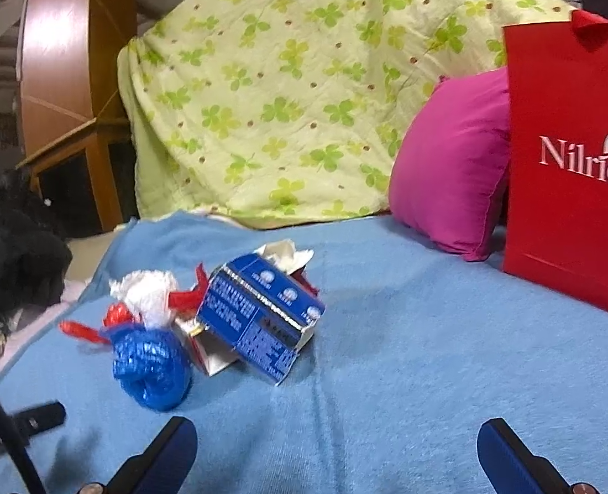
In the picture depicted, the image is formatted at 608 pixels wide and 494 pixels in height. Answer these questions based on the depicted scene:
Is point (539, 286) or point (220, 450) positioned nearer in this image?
point (220, 450)

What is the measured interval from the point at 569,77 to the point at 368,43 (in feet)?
2.853

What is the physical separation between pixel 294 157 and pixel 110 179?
2.037ft

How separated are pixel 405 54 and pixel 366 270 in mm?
663

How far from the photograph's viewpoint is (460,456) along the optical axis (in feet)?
0.534

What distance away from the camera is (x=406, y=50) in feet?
2.508

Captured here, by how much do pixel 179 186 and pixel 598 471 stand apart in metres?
1.235

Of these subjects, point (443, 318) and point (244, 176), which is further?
point (244, 176)

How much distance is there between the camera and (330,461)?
178 mm

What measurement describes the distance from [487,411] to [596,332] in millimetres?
181

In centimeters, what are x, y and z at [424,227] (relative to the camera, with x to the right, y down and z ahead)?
(20.2, -3.8, 55.0)

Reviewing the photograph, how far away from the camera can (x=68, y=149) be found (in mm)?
930

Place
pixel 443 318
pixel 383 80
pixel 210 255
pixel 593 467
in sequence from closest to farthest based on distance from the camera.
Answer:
1. pixel 593 467
2. pixel 443 318
3. pixel 210 255
4. pixel 383 80

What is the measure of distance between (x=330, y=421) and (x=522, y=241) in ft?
1.078

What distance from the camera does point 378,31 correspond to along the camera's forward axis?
2.881 ft

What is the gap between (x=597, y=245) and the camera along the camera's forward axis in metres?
0.269

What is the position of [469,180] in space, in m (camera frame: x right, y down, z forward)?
(0.239, -0.108, 0.455)

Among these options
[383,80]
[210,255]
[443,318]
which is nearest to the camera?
[443,318]

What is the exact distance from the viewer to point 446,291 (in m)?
0.369

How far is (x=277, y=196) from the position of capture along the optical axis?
3.084 ft

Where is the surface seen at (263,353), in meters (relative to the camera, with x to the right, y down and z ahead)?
(-0.033, 0.083, 0.256)

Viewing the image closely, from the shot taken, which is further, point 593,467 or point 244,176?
point 244,176

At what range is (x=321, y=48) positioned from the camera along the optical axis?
3.251ft
